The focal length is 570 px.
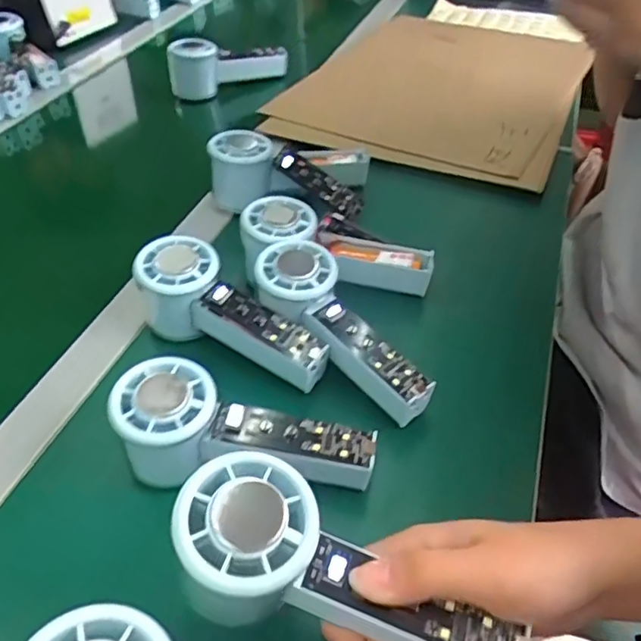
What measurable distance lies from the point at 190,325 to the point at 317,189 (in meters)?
0.19

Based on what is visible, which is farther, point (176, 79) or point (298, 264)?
point (176, 79)

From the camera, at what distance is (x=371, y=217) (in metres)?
0.63

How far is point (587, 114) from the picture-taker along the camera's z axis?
142.6 centimetres

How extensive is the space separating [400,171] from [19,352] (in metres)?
1.34

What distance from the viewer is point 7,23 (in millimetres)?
766

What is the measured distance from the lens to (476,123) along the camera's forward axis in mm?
1071

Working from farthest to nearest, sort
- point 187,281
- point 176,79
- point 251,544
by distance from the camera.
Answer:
point 176,79 → point 187,281 → point 251,544

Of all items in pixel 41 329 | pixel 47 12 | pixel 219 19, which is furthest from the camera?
pixel 41 329

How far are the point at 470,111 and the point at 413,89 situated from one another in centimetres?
11.5

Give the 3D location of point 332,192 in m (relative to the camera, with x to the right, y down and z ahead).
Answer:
(0.011, -0.118, 0.529)

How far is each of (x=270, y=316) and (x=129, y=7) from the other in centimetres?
75.2

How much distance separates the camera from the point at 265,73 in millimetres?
756

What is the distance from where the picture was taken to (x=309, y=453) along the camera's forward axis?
325mm

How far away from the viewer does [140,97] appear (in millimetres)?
990

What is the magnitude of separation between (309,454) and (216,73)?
572mm

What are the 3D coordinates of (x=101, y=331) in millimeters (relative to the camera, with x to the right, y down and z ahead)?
(-171, 9, 445)

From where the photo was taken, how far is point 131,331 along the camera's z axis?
43.6 centimetres

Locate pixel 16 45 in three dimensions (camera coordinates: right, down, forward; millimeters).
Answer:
(-400, -361, 750)

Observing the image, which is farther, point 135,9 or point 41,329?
point 41,329

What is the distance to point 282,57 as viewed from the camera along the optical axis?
755 mm

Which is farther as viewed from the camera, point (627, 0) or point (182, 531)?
point (627, 0)

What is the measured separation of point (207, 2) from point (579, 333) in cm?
87.7
